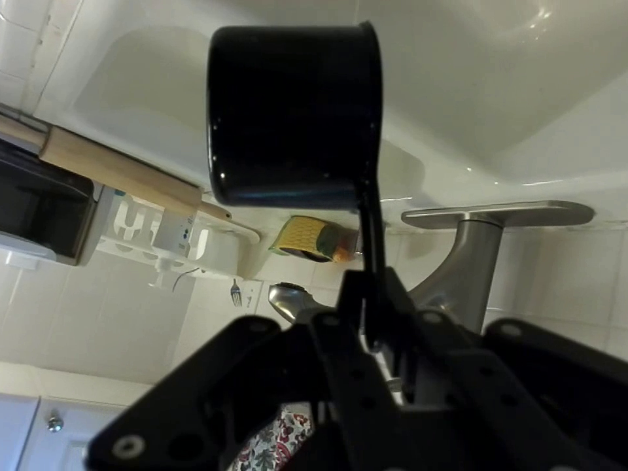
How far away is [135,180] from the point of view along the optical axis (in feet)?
2.486

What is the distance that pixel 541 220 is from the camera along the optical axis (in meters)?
0.593

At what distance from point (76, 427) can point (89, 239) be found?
16.80 inches

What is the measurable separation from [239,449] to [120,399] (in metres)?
1.109

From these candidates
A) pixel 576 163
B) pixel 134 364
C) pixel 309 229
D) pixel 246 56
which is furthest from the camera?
pixel 134 364

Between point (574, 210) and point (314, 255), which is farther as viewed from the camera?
point (314, 255)

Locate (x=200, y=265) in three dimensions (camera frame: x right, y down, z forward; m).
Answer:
(-0.268, 0.070, 1.111)

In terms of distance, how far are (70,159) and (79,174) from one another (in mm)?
92

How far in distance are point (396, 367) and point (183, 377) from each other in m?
0.065

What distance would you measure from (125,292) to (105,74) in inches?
33.53

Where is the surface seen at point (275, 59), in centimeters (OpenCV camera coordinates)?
(-1.2, -5.4, 14.7)

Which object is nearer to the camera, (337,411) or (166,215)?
(337,411)

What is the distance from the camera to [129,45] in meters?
0.483

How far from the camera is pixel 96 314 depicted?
1.237 meters

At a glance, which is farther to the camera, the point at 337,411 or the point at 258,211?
the point at 258,211

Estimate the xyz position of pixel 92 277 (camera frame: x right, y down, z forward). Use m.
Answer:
(-0.587, 0.112, 1.232)

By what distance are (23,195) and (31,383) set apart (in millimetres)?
480

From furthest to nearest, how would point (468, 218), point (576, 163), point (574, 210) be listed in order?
point (468, 218), point (574, 210), point (576, 163)

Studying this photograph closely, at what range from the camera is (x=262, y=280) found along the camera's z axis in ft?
3.696

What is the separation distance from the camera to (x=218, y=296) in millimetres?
1237

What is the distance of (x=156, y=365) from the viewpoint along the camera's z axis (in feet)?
4.367

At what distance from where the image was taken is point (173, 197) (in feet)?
2.651

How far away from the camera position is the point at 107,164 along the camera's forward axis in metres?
0.727
